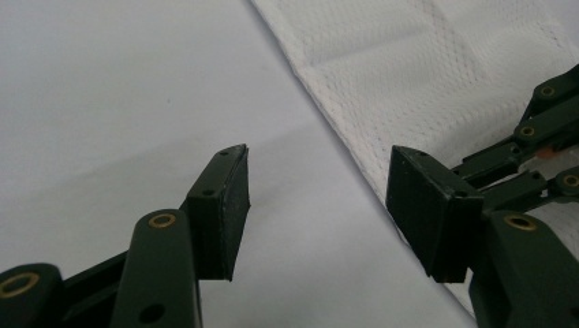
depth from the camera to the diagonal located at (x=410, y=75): 20.1 cm
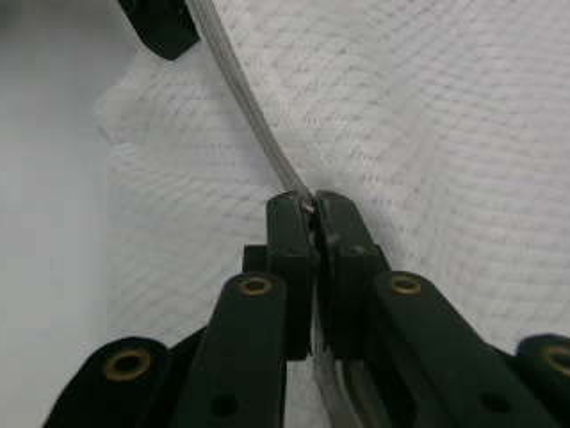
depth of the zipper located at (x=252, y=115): 11.2 cm
